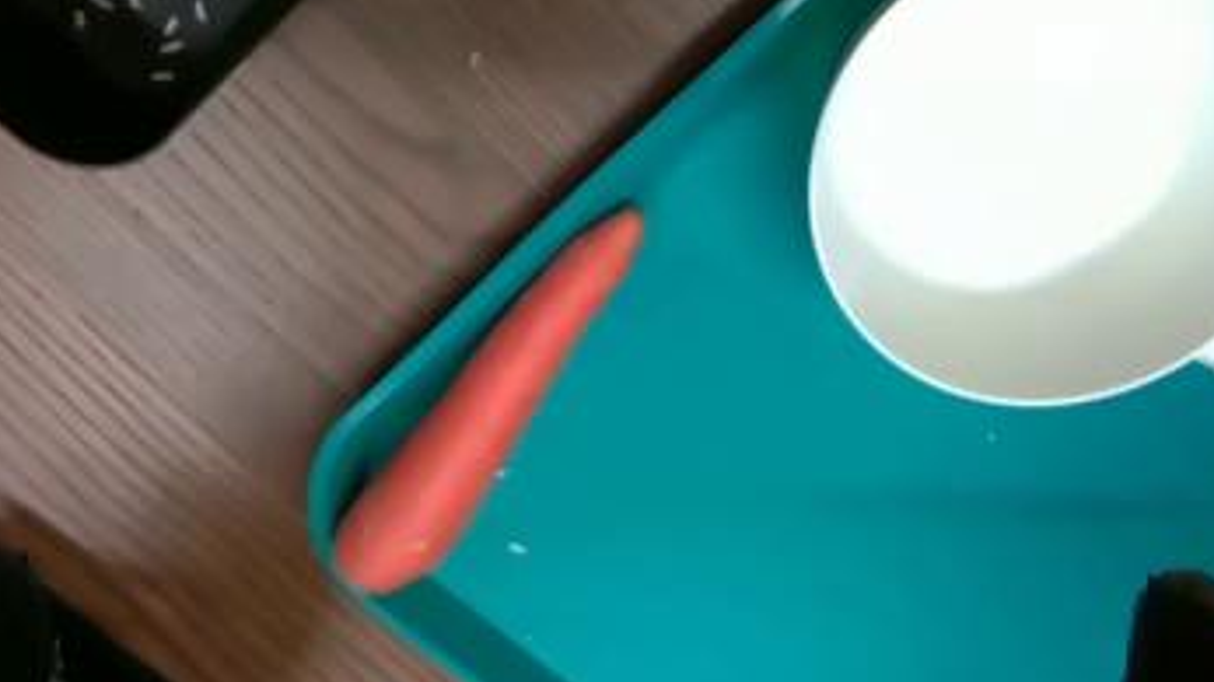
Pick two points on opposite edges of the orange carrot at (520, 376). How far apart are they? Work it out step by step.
True size ≈ 13.2 cm
Edges: (354, 585), (643, 224)
Size in the image = √((643 − 354)² + (585 − 224)²) = 462 px
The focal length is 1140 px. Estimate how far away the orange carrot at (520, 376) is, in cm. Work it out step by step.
Distance = focal length × true size ÷ size in the image = 1140 × 13.2 ÷ 462 = 32.6 cm
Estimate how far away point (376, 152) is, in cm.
31.1
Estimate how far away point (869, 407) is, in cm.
33.6
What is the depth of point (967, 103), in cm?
29.8
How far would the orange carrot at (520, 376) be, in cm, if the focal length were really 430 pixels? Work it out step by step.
Distance = focal length × true size ÷ size in the image = 430 × 13.2 ÷ 462 = 12.3 cm
